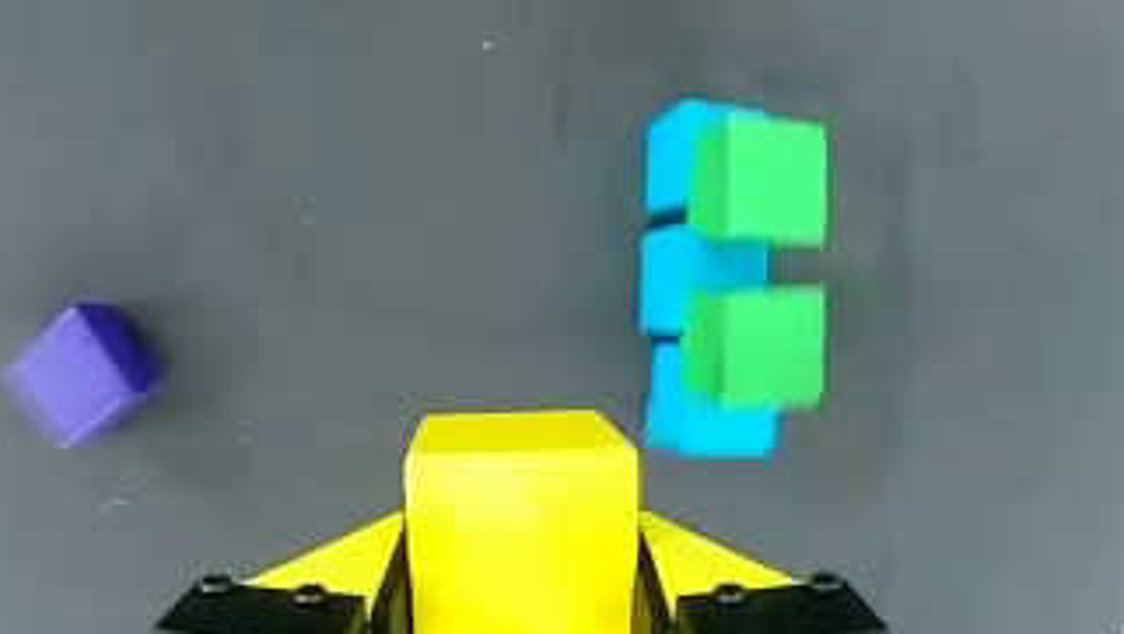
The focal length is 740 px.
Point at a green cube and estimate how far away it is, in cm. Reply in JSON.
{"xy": [754, 348], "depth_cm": 17.2}
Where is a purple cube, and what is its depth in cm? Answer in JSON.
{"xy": [78, 383], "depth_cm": 17.0}
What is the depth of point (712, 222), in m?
0.19
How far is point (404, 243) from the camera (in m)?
0.22
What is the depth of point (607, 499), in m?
0.10
